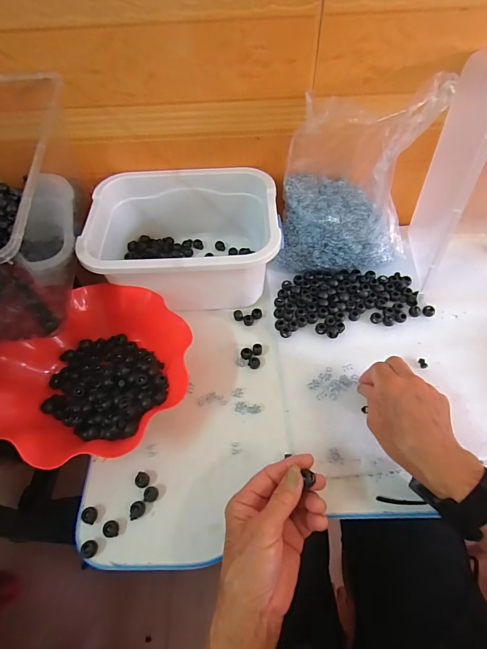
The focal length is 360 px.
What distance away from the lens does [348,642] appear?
1.482 feet

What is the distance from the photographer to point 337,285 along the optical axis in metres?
0.518

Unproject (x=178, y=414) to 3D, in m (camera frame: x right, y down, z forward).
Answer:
(-0.081, 0.112, 0.441)

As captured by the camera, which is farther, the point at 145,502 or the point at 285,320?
the point at 285,320

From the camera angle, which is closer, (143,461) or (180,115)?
(143,461)

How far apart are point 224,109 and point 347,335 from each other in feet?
1.110

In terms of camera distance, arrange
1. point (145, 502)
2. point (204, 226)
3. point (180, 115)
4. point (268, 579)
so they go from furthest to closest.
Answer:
point (204, 226) > point (180, 115) > point (145, 502) > point (268, 579)

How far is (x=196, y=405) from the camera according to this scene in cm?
44.6

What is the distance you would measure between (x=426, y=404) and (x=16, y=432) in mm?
419

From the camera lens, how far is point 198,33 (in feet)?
1.268

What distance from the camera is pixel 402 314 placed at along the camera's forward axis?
49.0cm

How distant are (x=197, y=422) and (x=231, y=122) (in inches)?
15.58

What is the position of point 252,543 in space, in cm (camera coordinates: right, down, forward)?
(0.7, 17.8, 28.9)

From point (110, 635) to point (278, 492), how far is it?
2.786ft

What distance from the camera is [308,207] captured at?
493mm

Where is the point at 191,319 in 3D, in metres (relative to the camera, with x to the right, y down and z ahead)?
(-0.076, -0.007, 0.524)

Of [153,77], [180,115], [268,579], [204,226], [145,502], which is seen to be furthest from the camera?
[204,226]

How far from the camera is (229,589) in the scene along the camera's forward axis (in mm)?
282

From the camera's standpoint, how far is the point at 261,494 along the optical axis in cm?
33.1

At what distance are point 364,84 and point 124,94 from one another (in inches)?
11.48

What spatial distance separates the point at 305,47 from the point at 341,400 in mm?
408

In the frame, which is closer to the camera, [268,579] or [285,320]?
[268,579]

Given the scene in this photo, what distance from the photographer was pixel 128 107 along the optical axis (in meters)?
0.456
